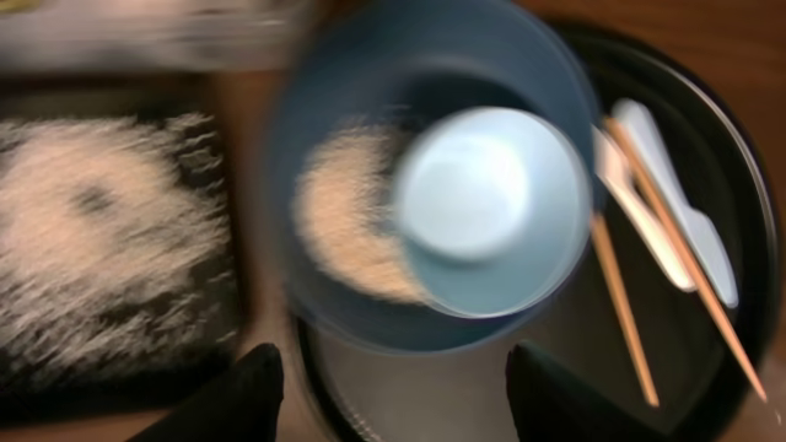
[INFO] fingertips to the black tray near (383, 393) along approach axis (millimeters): 133
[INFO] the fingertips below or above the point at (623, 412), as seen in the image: above
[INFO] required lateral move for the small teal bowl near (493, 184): right
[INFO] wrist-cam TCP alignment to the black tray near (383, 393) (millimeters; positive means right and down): (-8, 166)
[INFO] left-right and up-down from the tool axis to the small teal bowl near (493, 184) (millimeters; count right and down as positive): (65, 22)
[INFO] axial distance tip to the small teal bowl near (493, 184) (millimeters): 178
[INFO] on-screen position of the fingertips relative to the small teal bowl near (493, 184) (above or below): below
